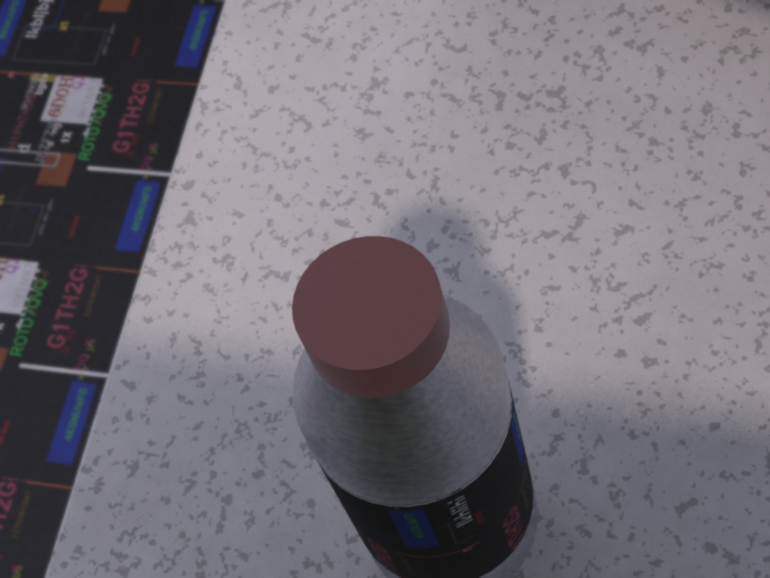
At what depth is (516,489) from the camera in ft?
1.141

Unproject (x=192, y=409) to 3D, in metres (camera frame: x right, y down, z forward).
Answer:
(-0.056, 0.035, 0.422)

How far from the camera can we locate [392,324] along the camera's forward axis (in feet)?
0.923

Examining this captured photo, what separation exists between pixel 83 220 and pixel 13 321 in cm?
12.1

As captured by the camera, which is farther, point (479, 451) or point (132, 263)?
point (132, 263)

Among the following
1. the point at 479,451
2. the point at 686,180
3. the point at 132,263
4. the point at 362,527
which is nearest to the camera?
the point at 479,451

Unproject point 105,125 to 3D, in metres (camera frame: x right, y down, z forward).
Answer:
(-0.281, -0.165, 1.454)

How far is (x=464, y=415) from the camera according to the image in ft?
0.990

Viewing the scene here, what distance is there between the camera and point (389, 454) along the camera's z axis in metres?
0.301

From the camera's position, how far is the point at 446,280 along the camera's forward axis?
0.428 meters

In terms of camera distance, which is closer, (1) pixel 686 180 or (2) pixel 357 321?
(2) pixel 357 321

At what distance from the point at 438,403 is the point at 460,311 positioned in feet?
0.080

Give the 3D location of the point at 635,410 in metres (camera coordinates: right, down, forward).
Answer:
(0.069, 0.034, 0.398)

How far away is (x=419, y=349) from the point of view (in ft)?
0.917

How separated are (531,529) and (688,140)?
0.134m

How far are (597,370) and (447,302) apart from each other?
111 millimetres

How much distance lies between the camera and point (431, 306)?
28.2 centimetres

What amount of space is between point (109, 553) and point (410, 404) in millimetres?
148

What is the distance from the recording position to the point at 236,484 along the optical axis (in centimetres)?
40.8

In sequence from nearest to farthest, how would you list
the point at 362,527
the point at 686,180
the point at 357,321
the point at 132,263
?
the point at 357,321
the point at 362,527
the point at 686,180
the point at 132,263

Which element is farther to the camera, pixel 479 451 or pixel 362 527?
pixel 362 527

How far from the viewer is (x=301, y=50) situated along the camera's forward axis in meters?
0.480

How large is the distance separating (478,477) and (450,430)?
0.074ft
